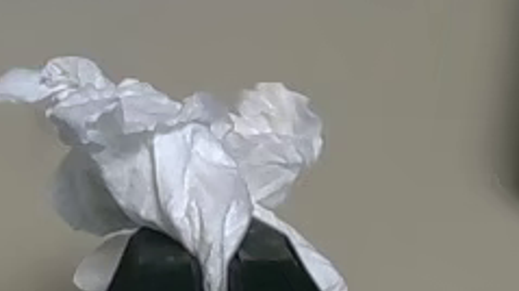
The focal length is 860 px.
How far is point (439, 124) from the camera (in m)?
0.251
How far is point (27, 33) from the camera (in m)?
0.272
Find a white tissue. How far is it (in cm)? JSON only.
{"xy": [198, 166], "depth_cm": 11.4}
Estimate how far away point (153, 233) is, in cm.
11.2
